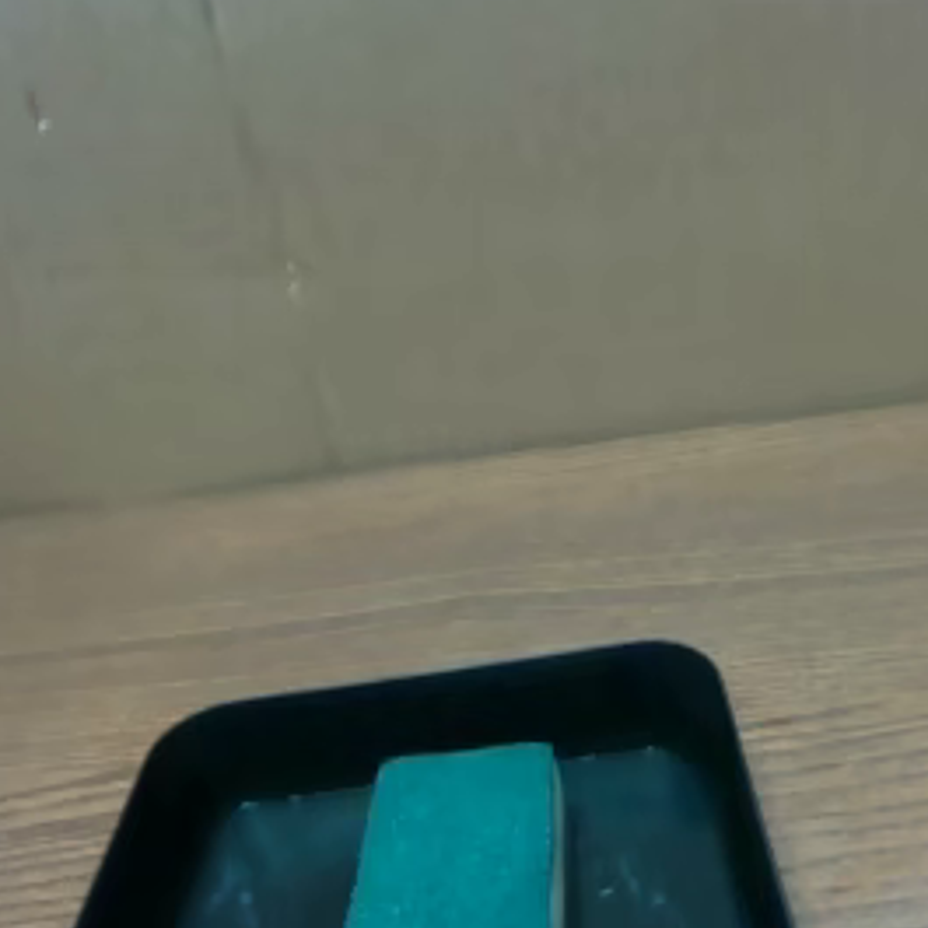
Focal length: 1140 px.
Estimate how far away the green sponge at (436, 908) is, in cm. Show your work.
True size: about 5.8 cm
Endpoints: (349, 911), (562, 905)
Size in the image = sqrt((562 - 349)^2 + (911 - 905)^2) = 213 px
Distance from the camera = focal length * true size / size in the image = 1140 * 5.8 / 213 = 31.0 cm
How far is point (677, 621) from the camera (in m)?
0.462
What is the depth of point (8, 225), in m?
0.599
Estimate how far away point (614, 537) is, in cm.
53.3
